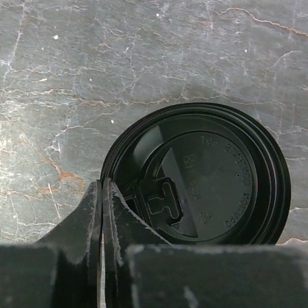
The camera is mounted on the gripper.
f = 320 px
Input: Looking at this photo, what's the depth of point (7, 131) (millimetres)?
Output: Approx. 192 millimetres
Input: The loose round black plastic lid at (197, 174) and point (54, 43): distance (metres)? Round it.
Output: Approx. 0.12 metres
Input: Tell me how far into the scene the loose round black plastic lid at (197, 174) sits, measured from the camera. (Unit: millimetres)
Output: Approx. 175 millimetres
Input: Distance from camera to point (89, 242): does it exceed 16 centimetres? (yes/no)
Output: No
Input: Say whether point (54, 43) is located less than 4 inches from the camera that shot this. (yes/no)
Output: No
